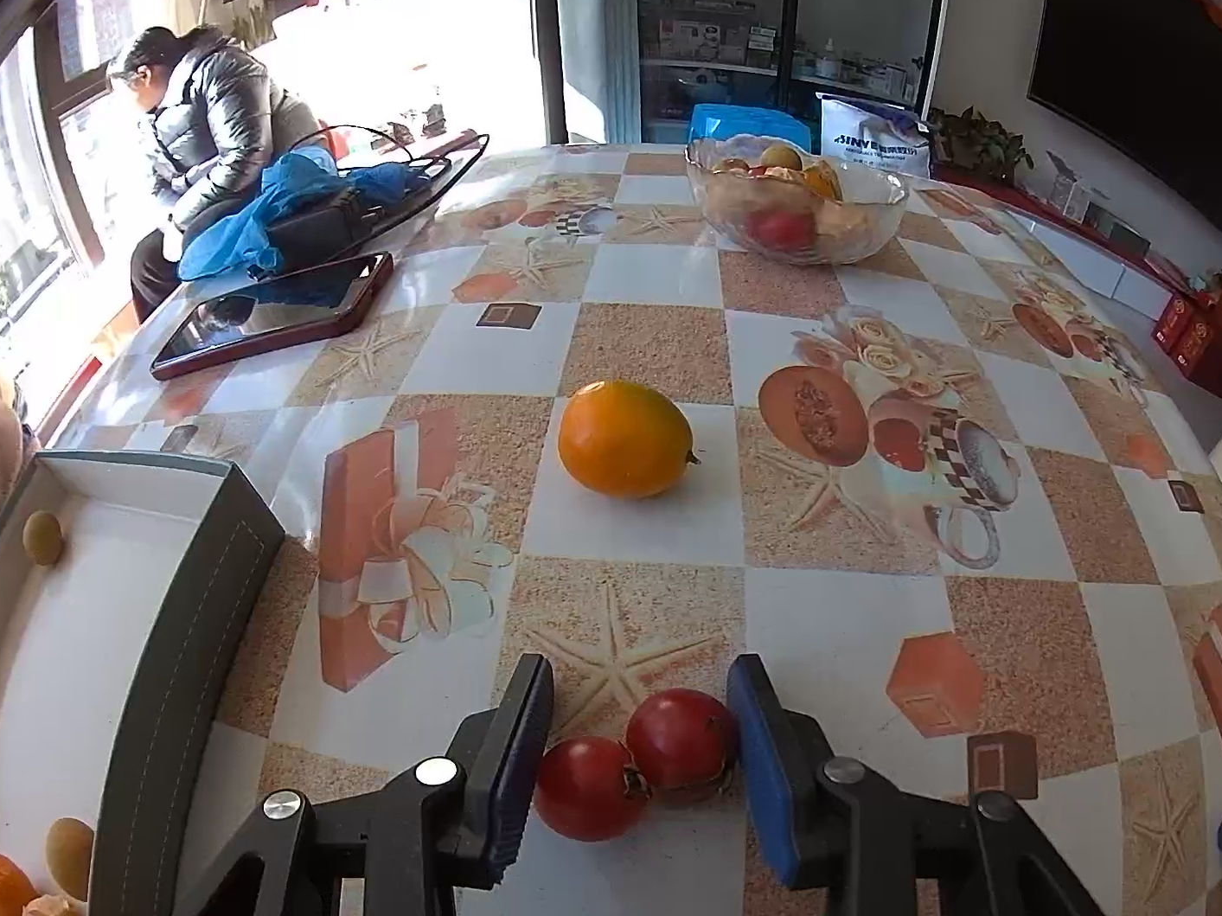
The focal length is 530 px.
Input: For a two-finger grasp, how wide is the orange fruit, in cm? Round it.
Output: 4 centimeters
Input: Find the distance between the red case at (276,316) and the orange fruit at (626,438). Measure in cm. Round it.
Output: 23 centimeters
